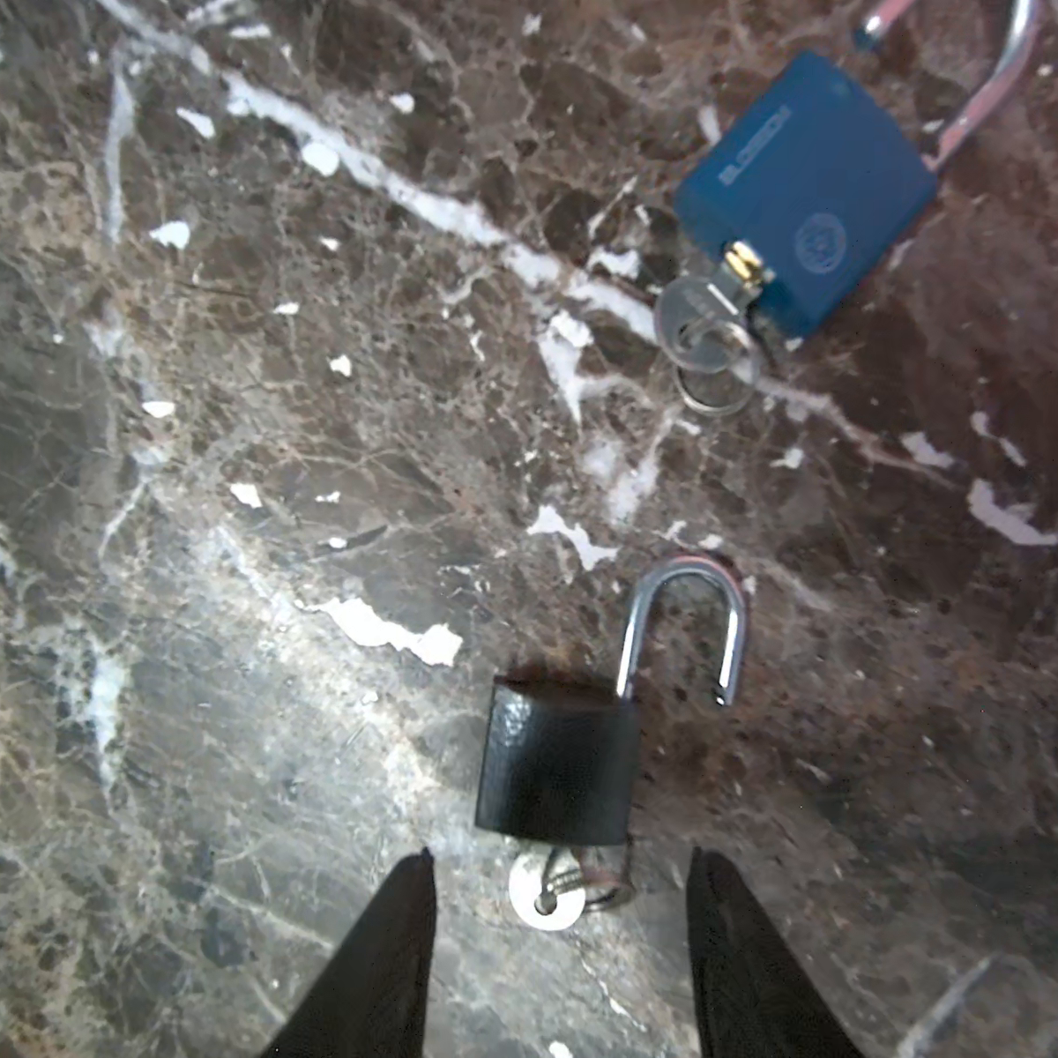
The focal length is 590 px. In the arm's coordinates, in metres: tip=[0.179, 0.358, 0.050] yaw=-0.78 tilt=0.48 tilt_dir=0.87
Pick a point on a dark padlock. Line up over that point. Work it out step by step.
Dark padlock: at (560, 762)
Where the gripper would land: (555, 819)
Gap right in the image ≈ 0.001 m
Gap up in the image ≈ 0.011 m
Image right, in the arm's axes = (cos(yaw), sin(yaw)) = (cos(-0.78), sin(-0.78)) = (0.711, -0.703)
Image up, in the arm's axes = (-sin(yaw), cos(yaw)) = (0.703, 0.711)
Move = gap right × image right + gap up × image up = 0.001 × (0.711, -0.703) + 0.011 × (0.703, 0.711) = (0.008, 0.007) m
Goal = tip + move = (0.179, 0.358) + (0.008, 0.007) = (0.187, 0.365) m
Distance to move = √(0.008² + 0.007²) = 0.011 m
Already lined up (within 0.02 m)? 0.011 < 0.02, so yes
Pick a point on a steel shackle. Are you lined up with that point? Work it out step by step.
Steel shackle: at (683, 563)
Where the gripper would land: (555, 819)
Gap right in the image ≈ 0.028 m
Gap up in the image ≈ 0.047 m
Image right, in the arm's axes = (cos(yaw), sin(yaw)) = (cos(-0.78), sin(-0.78)) = (0.711, -0.703)
Image up, in the arm's axes = (-sin(yaw), cos(yaw)) = (0.703, 0.711)
Move = gap right × image right + gap up × image up = 0.028 × (0.711, -0.703) + 0.047 × (0.703, 0.711) = (0.053, 0.014) m
Goal = tip + move = (0.179, 0.358) + (0.053, 0.014) = (0.232, 0.372) m
Distance to move = √(0.053² + 0.014²) = 0.055 m
Lined up (within 0.02 m)? 0.055 ≥ 0.02, so no
